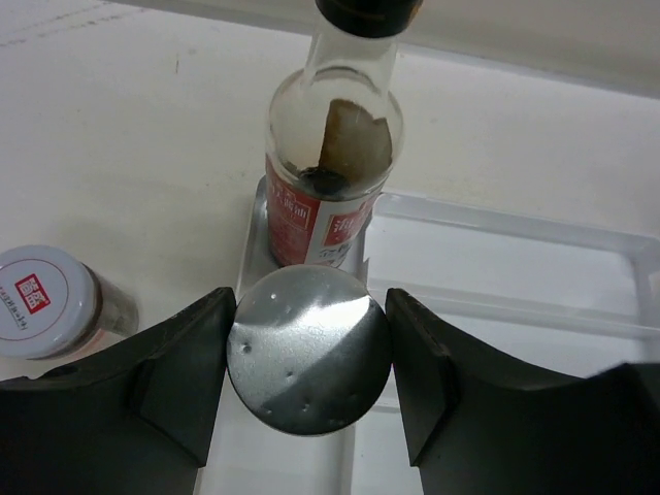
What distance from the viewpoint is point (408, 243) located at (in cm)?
34.9

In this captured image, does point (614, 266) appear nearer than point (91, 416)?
No

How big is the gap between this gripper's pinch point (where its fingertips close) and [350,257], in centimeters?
19.1

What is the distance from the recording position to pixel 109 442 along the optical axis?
6.7cm

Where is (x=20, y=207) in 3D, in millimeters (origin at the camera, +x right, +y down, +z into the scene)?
(-245, -37, 323)

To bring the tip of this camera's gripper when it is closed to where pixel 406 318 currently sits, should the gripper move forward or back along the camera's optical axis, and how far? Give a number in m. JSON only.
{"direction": "back", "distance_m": 0.032}

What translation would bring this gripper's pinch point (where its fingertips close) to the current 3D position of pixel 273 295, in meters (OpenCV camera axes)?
(-0.012, -0.002, -0.007)

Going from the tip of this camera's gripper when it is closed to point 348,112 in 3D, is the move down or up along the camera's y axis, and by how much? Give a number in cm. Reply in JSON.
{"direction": "up", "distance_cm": 7.1}

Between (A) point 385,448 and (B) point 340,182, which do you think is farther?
(A) point 385,448

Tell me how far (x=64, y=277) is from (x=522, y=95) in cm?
45.0

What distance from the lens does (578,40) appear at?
16.93 inches

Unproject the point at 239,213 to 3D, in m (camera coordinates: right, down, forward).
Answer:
(-0.071, -0.034, 0.344)

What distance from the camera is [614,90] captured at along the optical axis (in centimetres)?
44.6

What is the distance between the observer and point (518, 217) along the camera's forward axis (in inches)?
13.23

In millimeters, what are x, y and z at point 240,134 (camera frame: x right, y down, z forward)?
(-75, -109, 368)

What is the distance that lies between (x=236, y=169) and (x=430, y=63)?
24.0 centimetres

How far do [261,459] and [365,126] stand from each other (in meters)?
0.24

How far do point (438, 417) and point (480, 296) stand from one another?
10.93 inches

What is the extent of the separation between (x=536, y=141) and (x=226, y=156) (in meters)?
0.31

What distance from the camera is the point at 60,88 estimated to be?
1.191 ft

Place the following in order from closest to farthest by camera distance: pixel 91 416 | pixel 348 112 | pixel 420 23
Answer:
1. pixel 91 416
2. pixel 348 112
3. pixel 420 23

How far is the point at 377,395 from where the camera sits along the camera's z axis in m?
0.13

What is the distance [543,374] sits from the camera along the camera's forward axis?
0.07 meters

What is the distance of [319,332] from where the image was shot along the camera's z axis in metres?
0.14

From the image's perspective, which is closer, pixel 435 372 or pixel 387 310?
pixel 435 372

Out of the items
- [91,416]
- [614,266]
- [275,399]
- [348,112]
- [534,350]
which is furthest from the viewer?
[614,266]

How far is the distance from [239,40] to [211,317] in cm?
37.0
